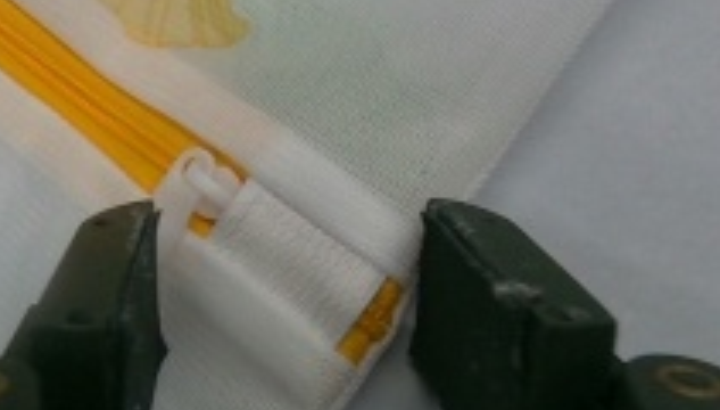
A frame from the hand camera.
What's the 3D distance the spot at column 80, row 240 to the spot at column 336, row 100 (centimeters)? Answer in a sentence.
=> That's roughly 4.9 centimetres.
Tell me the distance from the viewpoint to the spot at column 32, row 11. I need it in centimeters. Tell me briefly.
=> 12.6 centimetres or so.
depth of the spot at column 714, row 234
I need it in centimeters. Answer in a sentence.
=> The depth is 11.9 centimetres.
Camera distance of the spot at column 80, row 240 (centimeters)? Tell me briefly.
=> Maybe 8.2 centimetres.
